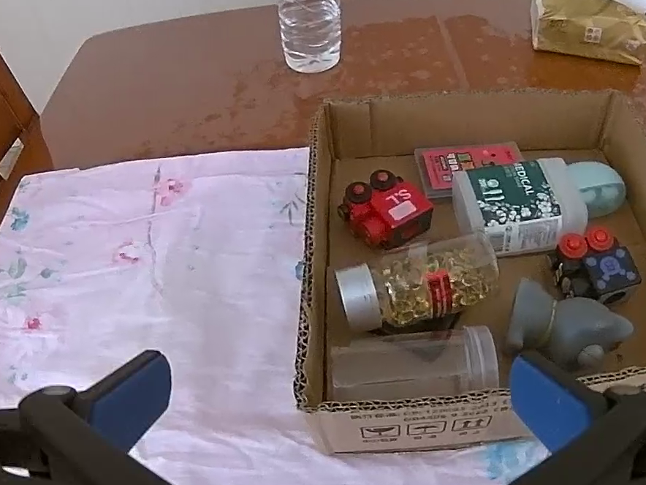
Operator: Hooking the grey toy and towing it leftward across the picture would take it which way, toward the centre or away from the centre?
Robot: toward the centre
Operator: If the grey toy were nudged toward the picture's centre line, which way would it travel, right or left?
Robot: left
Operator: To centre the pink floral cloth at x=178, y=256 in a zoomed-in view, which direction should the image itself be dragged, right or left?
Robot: right
